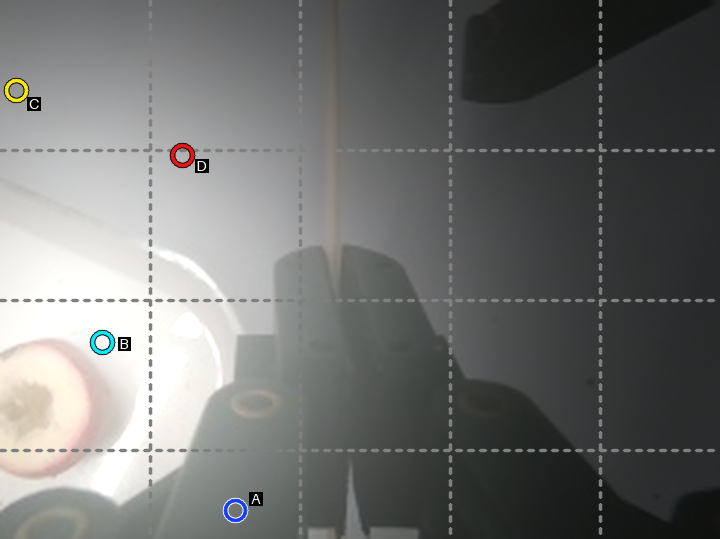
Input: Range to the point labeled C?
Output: Approximately 15.8 cm.
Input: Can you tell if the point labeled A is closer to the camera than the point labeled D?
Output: yes
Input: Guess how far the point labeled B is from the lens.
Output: I'd say 14.7 cm.
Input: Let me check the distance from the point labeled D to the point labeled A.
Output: Somewhere around 12.0 cm.
